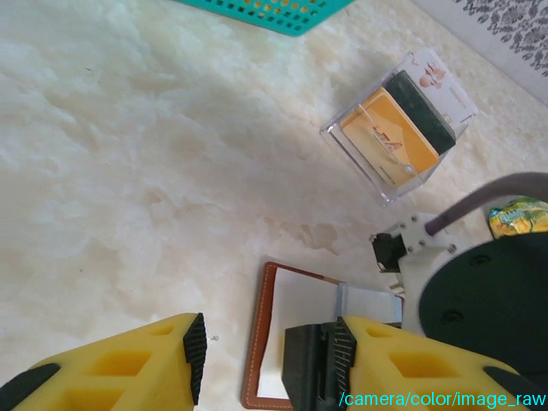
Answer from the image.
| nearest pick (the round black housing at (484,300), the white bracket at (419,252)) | the round black housing |
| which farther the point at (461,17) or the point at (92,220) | the point at (461,17) |
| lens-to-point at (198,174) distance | 11 inches |
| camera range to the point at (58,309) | 8 inches |
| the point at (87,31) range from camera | 10 inches |
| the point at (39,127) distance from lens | 9 inches |
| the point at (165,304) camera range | 9 inches |
